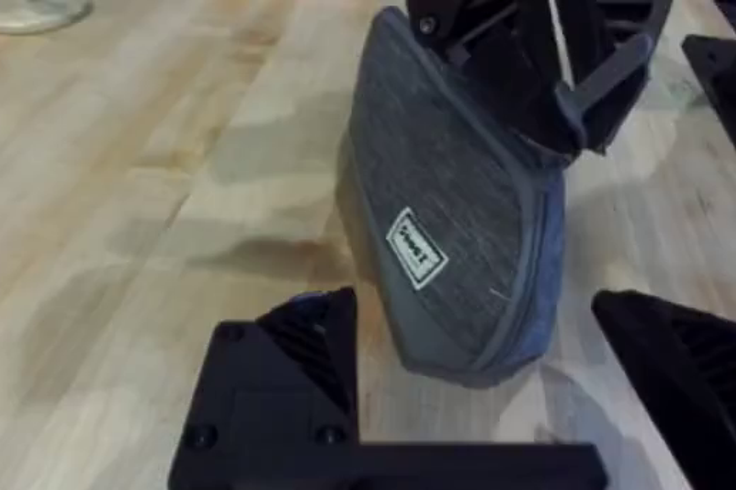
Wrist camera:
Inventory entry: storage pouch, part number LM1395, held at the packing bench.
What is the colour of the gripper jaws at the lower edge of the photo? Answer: Black.
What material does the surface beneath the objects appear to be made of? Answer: The surface appears to be made of wood.
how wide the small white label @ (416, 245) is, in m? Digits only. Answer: 0.018
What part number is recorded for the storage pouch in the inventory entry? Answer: The recorded part number is LM1395.
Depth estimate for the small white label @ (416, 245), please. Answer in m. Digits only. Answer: 0.235
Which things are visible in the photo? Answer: The photo shows a zippered fabric pouch with a label, black gripper parts, a tabletop and part of a pale round object in a corner.
